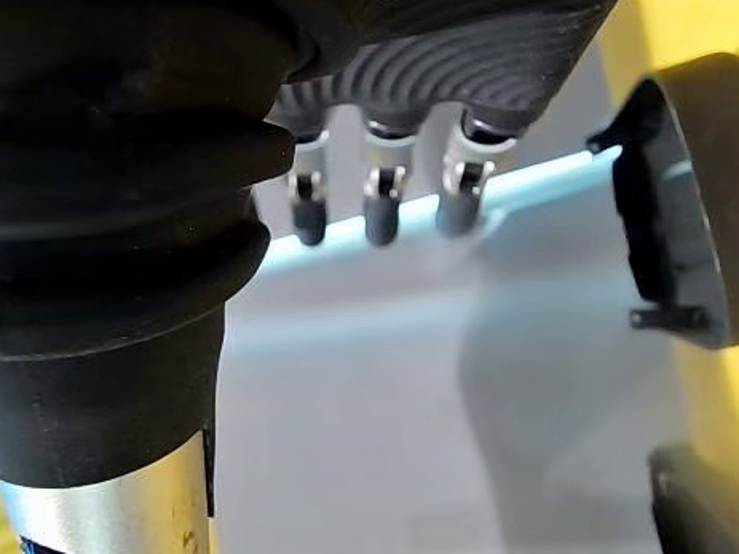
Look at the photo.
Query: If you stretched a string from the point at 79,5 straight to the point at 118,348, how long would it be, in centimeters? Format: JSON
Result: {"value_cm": 3.9}
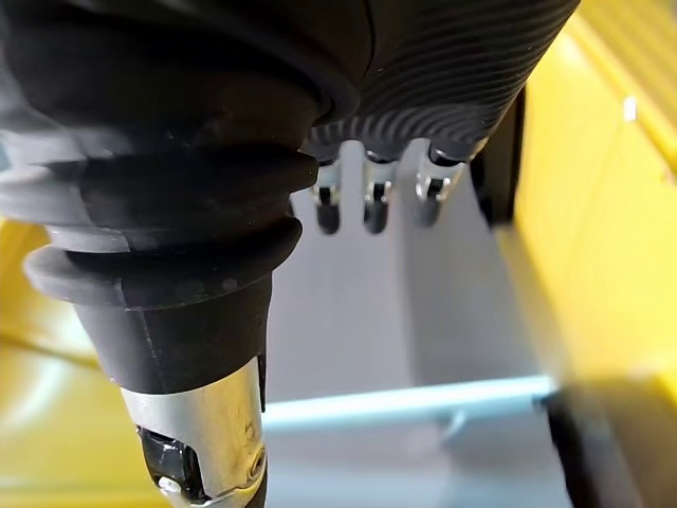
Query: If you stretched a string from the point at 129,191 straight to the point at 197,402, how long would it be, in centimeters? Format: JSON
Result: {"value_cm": 5.1}
